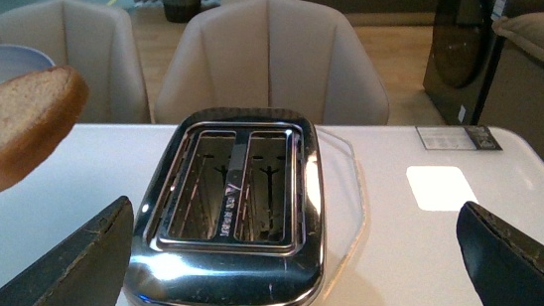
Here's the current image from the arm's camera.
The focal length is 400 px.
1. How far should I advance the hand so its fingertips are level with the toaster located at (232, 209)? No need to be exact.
0.17 metres in the pointing direction.
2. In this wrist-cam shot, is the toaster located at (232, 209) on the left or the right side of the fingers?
Easy: left.
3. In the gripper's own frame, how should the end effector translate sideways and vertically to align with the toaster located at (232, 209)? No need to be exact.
Move the gripper 0.03 metres left and 0.15 metres down.
